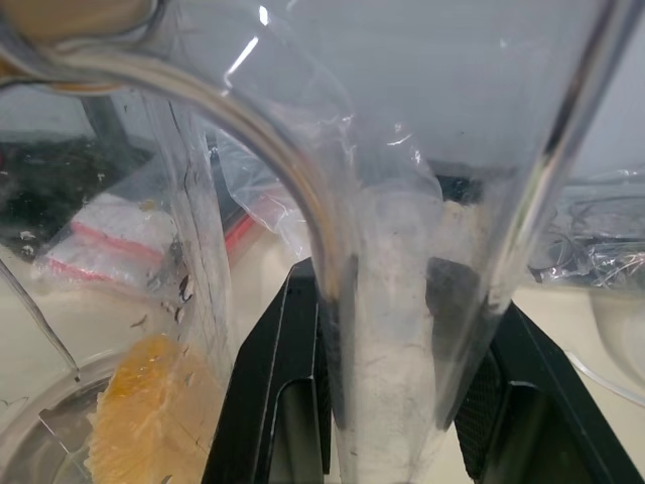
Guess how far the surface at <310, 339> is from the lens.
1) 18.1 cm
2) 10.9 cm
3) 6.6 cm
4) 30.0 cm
3)
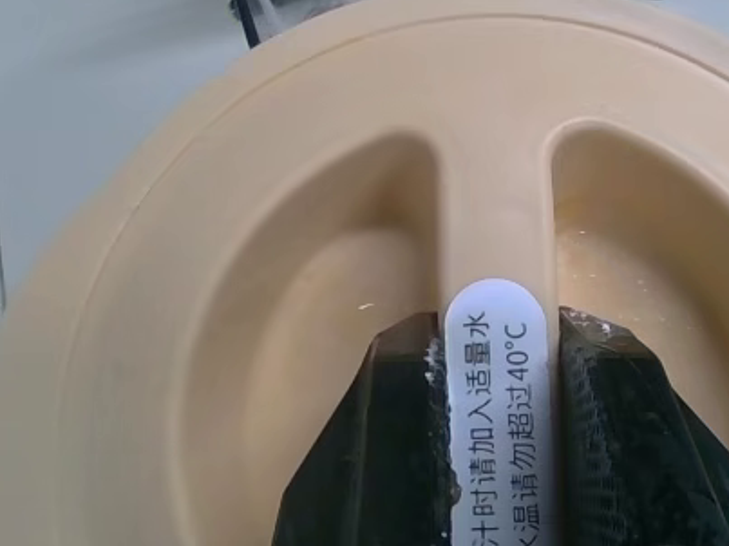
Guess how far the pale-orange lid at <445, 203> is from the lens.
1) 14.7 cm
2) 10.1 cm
2)
